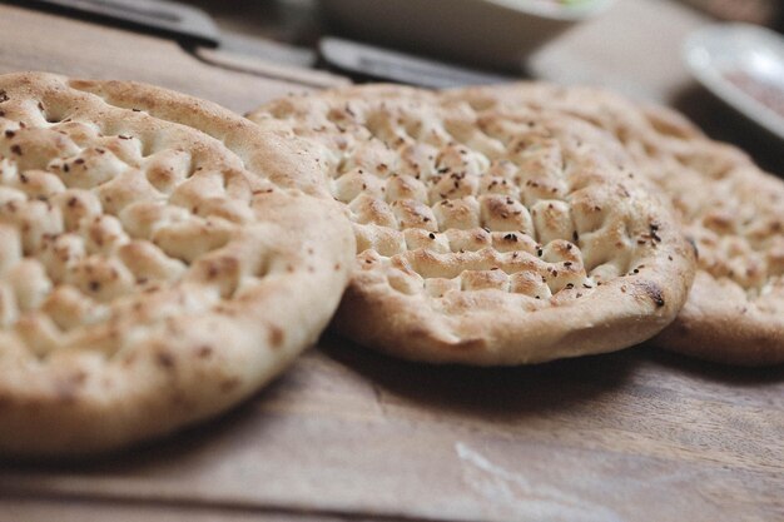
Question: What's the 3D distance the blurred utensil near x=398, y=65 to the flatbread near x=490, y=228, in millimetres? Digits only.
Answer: 177

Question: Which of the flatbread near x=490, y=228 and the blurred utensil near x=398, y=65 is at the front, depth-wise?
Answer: flatbread

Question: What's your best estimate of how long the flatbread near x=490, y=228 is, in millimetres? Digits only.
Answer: 193

